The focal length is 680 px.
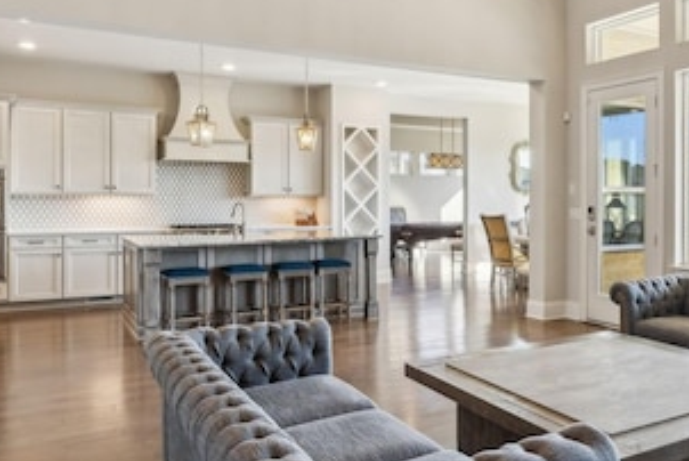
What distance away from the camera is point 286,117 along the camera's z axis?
33.8 feet

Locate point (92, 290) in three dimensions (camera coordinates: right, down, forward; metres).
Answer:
(-2.90, 0.69, 8.99)

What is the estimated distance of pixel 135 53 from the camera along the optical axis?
27.6 ft

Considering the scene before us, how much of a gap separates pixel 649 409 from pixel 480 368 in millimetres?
918

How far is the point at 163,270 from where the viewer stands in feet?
22.5

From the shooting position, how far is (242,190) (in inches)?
407

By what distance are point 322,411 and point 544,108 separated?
4.97 metres

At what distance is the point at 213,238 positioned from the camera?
7183mm

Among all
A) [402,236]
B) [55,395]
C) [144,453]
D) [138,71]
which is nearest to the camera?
[144,453]

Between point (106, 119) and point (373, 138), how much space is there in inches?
141

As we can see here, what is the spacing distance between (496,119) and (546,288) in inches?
232

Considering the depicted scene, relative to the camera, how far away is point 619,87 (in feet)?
20.5

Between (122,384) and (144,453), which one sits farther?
(122,384)

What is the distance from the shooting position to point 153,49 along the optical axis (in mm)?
8095

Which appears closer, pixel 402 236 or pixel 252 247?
pixel 252 247

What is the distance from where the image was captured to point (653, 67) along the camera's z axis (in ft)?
19.1

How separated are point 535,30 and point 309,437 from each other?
5.36 meters

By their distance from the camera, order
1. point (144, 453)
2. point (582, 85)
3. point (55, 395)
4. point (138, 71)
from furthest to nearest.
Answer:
point (138, 71)
point (582, 85)
point (55, 395)
point (144, 453)

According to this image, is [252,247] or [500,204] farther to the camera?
[500,204]

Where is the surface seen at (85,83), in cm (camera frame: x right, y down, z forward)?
(-316, -188, 937)

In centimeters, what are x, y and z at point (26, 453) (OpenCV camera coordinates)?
(-157, 113, 396)

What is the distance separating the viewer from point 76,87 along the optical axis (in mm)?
9309

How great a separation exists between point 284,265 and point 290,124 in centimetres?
343
